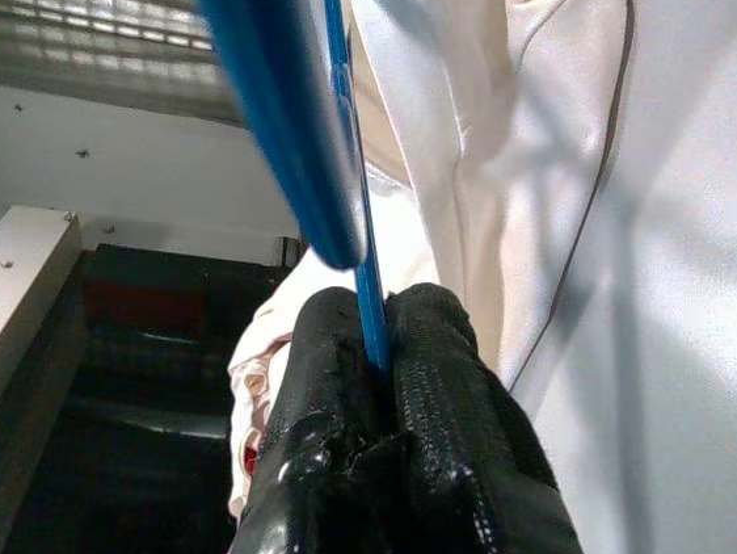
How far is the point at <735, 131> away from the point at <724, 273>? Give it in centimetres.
3 centimeters

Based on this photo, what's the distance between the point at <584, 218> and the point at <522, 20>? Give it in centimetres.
7 centimeters

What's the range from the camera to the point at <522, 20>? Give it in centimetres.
18 centimeters

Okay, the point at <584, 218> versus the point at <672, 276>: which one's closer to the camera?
the point at <672, 276>

